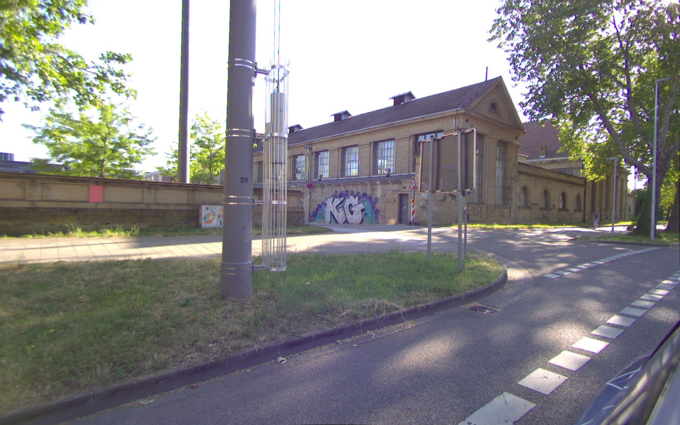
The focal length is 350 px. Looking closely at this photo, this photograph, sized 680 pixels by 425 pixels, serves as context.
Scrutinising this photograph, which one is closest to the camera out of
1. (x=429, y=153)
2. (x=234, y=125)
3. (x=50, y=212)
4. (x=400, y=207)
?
(x=234, y=125)

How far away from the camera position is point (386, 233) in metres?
14.1

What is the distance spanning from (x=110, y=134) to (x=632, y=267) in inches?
858

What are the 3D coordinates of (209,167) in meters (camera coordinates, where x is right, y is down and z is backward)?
(-7.68, -2.38, -21.39)

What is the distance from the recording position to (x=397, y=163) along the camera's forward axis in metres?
29.4

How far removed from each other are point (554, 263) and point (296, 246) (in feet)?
22.7

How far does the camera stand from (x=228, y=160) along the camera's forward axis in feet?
16.2

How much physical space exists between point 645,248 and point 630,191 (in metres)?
55.9

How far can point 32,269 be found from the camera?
5.95 m

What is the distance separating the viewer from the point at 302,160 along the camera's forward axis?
133 feet

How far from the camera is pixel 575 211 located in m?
40.8

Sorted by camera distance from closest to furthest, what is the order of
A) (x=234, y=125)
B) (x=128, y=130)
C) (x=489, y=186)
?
(x=234, y=125) → (x=128, y=130) → (x=489, y=186)

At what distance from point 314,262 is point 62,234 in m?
7.89

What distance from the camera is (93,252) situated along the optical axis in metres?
7.68

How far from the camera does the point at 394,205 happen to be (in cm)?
2419

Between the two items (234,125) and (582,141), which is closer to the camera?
(234,125)

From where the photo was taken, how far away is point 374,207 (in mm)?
25581

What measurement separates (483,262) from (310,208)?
23981 millimetres

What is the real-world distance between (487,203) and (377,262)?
22.3m

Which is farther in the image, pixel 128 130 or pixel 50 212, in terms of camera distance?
pixel 128 130

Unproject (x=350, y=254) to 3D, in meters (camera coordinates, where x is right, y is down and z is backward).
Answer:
(0.37, 1.09, -8.70)

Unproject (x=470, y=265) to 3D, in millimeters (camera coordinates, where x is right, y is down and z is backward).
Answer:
(3012, 1220, -7812)

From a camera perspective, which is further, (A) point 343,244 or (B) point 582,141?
(B) point 582,141
